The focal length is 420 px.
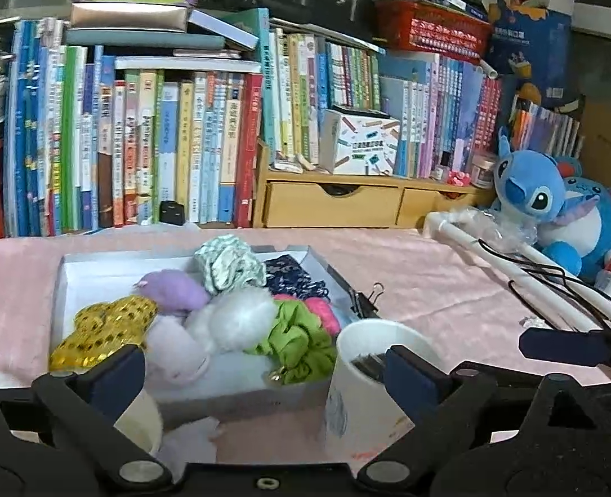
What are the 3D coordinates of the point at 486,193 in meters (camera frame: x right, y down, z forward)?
(0.354, -0.105, 0.762)

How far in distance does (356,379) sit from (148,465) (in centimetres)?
19.3

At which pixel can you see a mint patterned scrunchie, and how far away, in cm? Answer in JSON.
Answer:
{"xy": [228, 262], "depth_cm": 36.6}

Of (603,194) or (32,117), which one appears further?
(603,194)

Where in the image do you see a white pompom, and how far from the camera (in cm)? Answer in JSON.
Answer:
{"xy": [233, 316], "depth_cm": 31.8}

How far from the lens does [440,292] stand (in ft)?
1.738

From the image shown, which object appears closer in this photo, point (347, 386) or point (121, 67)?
point (347, 386)

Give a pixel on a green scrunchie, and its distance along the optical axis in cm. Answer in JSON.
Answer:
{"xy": [298, 338], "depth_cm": 33.5}

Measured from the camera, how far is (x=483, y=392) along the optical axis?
88 millimetres

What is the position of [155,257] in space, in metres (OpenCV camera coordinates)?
(-0.165, 0.010, 0.443)

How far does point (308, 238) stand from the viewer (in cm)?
61.7

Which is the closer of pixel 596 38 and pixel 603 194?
pixel 603 194

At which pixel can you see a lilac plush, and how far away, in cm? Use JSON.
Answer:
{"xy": [174, 288], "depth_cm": 34.5}

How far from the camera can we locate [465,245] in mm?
634

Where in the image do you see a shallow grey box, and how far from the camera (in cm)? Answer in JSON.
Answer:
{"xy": [112, 274], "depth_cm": 42.3}

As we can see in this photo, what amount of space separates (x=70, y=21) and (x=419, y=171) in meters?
0.603

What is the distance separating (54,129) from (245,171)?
274mm

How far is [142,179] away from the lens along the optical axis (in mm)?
557

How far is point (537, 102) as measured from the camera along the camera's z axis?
708 millimetres

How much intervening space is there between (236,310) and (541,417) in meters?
0.270

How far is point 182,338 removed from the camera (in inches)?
11.98

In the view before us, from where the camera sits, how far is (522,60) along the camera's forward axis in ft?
2.306

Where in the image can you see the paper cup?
(374, 384)
